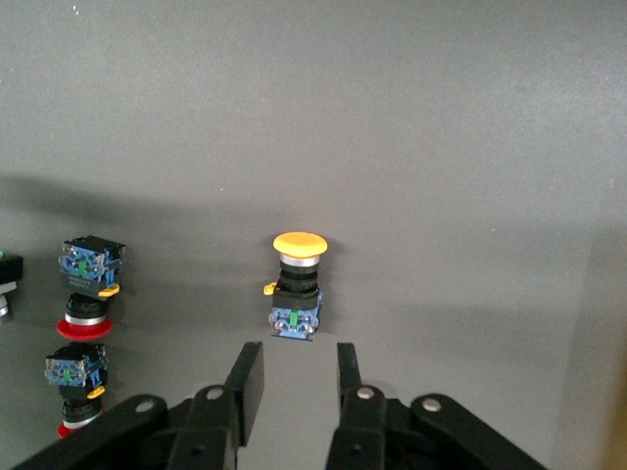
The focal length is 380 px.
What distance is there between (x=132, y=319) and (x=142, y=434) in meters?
0.25

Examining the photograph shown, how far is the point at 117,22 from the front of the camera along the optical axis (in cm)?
27.0

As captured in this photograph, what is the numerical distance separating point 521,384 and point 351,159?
0.737 feet

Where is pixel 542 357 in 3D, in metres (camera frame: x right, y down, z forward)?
(0.177, 0.095, 0.294)

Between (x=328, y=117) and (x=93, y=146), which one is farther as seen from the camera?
(x=93, y=146)

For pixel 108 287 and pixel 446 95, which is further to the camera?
pixel 108 287

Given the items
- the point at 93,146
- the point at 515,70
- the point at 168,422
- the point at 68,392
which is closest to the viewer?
the point at 168,422

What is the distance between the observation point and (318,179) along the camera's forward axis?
0.922 feet

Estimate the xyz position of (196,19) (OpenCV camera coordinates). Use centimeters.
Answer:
(-8.4, -15.3, 26.3)

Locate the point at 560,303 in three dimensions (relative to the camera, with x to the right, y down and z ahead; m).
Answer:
(0.184, 0.050, 0.282)

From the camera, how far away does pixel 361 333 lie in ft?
1.00

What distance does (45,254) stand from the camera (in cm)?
32.1

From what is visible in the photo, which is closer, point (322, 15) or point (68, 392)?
point (322, 15)

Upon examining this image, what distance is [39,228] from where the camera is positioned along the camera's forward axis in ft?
1.04

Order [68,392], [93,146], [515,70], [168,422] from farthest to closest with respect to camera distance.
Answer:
[68,392]
[93,146]
[515,70]
[168,422]

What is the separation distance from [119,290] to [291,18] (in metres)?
0.25

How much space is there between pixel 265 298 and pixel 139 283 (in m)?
0.11

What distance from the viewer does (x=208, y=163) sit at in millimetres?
287

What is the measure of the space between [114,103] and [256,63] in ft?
0.37

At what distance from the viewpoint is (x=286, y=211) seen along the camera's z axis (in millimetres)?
289

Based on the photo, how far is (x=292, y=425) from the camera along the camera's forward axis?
1.095ft

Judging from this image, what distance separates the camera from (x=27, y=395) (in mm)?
359

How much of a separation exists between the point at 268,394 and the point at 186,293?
0.370 feet
